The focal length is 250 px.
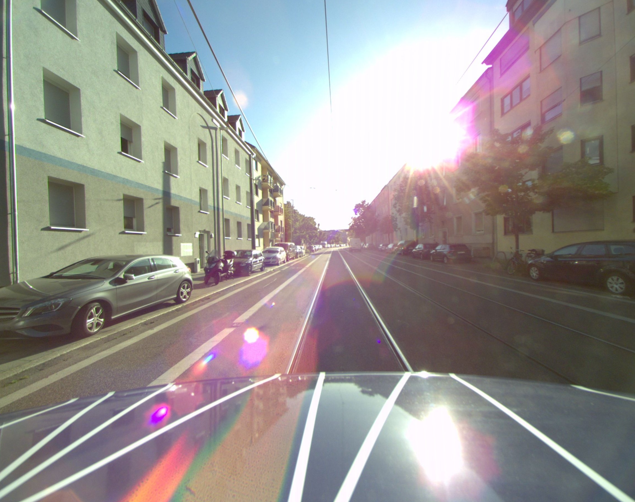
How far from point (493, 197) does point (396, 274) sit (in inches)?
249

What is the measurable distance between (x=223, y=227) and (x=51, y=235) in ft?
35.5

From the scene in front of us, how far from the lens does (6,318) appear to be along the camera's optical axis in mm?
4002

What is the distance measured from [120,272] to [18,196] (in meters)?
4.07

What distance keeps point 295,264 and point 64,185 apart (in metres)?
16.6

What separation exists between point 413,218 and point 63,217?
25776 mm

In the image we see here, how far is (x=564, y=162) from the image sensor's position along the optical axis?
11217 millimetres

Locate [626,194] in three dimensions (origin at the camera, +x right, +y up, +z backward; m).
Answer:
(12.28, 2.22, -9.71)

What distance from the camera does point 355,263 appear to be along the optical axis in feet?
66.0

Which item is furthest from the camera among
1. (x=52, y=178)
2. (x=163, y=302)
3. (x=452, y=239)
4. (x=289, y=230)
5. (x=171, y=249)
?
(x=289, y=230)

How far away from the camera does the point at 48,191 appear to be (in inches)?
304

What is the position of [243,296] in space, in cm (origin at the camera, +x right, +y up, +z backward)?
(-261, -159, -903)

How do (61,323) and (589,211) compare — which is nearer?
(61,323)

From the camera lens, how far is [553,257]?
8.77 metres

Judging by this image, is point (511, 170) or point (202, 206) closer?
point (511, 170)

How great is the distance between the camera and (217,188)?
58.2 ft

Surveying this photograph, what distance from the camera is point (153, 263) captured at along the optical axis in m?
6.68

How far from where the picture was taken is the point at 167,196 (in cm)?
1255

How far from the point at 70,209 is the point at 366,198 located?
2801 inches

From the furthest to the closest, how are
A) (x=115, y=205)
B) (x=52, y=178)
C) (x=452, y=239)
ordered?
(x=452, y=239)
(x=115, y=205)
(x=52, y=178)

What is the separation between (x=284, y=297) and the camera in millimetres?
8350

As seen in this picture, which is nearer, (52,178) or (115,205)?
(52,178)

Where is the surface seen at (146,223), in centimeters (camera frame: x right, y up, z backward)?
(-741, 120, -1110)
